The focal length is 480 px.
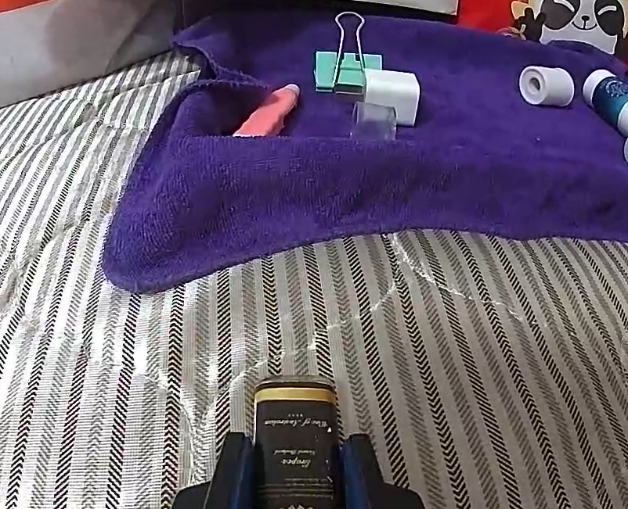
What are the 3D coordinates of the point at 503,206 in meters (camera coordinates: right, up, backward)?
(0.078, 0.022, -0.187)

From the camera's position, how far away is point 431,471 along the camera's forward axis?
11.9cm

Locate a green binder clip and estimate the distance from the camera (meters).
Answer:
[347, 62], 0.283 meters

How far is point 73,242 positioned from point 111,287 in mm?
36

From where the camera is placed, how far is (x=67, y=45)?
27.7 cm

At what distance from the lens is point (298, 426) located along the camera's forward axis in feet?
0.39

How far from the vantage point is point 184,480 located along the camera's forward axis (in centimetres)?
11.3

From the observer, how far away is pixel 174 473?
11.5 cm

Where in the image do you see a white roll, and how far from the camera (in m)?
(544, 86), 0.297 m

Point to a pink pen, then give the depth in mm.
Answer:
(268, 113), 232 mm

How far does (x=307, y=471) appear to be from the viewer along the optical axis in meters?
0.11

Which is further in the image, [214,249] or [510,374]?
[214,249]

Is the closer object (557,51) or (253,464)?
(253,464)

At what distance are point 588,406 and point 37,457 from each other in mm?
176

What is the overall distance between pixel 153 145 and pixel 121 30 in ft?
0.61

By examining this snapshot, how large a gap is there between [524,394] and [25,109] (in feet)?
1.12

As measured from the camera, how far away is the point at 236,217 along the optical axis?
171 millimetres

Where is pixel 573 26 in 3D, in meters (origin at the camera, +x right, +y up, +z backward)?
(0.222, 0.205, -0.339)

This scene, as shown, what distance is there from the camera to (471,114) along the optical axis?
28.1cm

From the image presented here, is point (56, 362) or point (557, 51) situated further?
point (557, 51)

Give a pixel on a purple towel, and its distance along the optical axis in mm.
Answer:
[429, 191], 183 mm

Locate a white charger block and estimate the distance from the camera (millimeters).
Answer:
(391, 94), 242 millimeters
